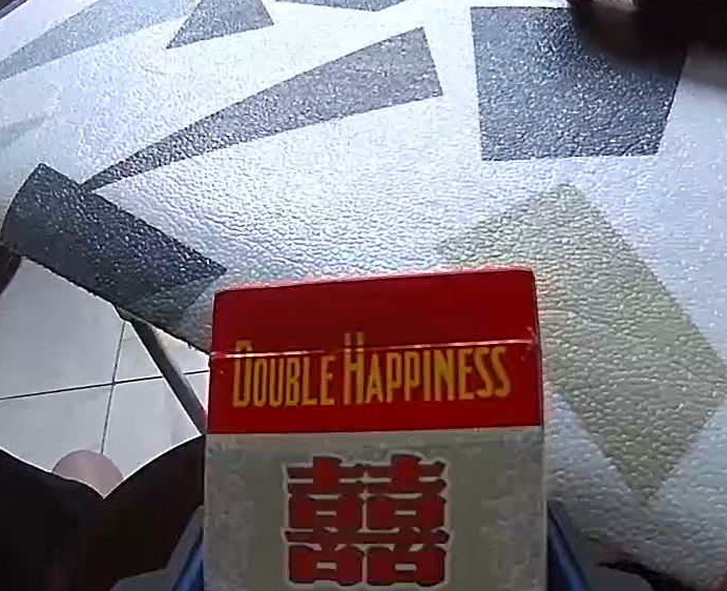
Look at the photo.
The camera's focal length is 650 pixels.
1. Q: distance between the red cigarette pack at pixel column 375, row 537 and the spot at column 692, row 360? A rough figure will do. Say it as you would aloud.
Ten centimetres
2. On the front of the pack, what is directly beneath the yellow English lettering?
A large red Chinese character
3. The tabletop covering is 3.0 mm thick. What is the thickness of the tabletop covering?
The tabletop covering is 3.0 mm thick.
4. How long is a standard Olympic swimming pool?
50 metres
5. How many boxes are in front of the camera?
Just one
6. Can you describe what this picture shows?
A red and white Double Happiness pack is held close to the camera, above a white surface printed with grey, black and beige shapes, with a tiled floor visible at the left.
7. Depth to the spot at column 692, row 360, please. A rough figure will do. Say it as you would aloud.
Fourteen centimetres
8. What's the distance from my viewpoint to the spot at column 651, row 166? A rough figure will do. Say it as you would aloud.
Nineteen centimetres
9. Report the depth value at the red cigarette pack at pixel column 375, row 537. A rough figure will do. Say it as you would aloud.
Nine centimetres
